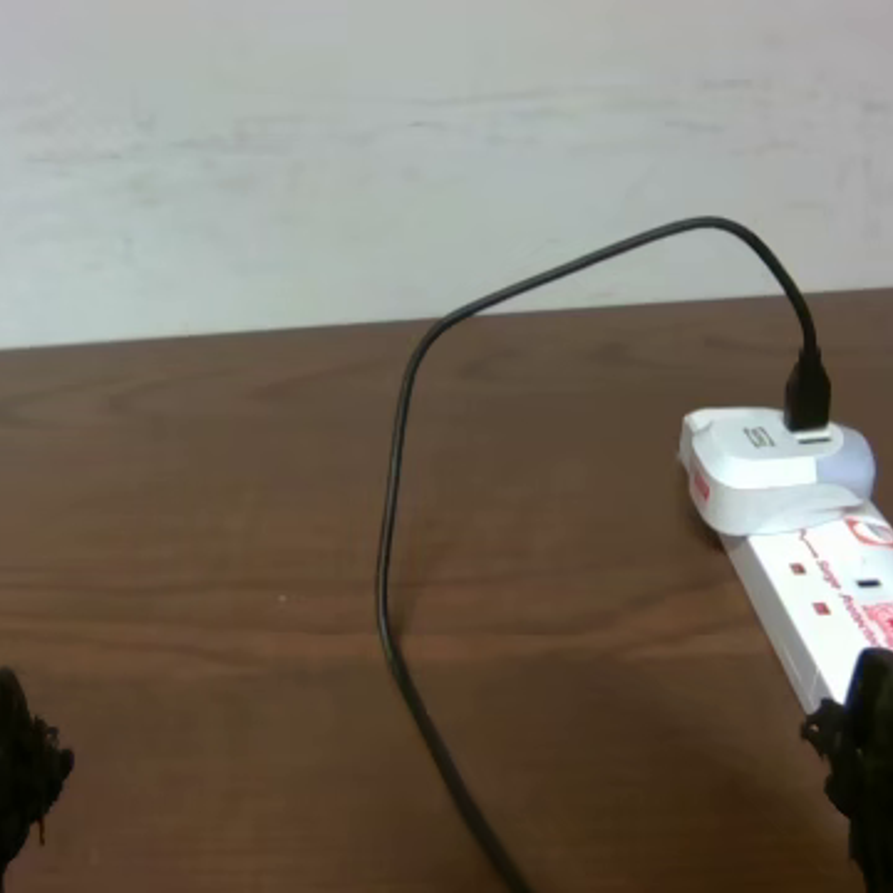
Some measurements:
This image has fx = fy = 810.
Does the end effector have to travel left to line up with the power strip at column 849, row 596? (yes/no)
no
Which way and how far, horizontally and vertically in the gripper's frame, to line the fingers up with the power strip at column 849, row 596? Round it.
0.16 m right, 0.11 m down
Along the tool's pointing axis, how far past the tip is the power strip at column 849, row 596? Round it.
about 0.18 m
